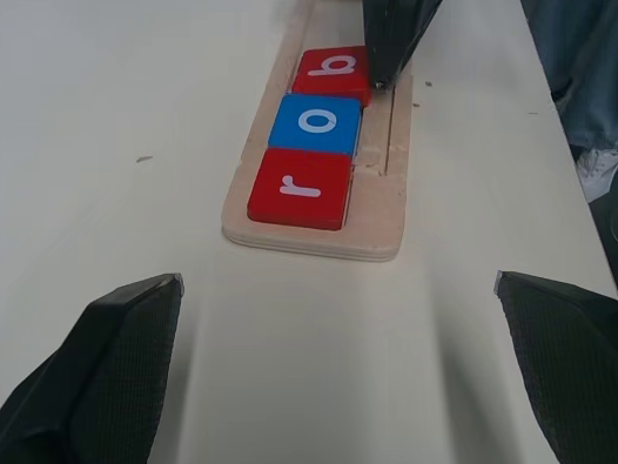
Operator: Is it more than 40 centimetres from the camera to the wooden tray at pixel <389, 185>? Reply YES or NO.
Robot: NO
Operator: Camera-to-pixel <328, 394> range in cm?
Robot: approximately 12.1 centimetres
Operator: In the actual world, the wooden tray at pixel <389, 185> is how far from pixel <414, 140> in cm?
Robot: approximately 3.1 centimetres
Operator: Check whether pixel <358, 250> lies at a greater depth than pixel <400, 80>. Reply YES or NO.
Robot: NO
